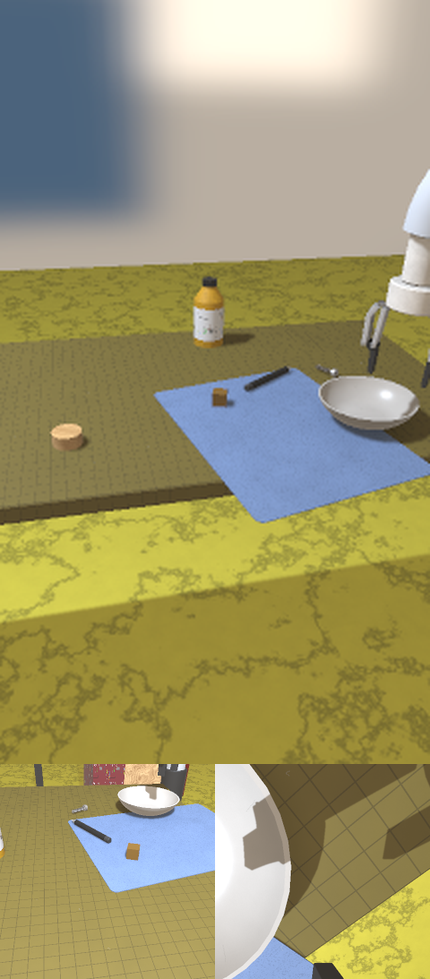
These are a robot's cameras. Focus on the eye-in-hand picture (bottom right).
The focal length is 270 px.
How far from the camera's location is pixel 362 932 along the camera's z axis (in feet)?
4.333

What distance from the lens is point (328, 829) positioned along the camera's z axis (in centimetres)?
18.9

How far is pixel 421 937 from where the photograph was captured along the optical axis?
4.588 ft

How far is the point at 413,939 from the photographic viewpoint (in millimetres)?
1391

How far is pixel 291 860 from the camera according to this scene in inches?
7.39
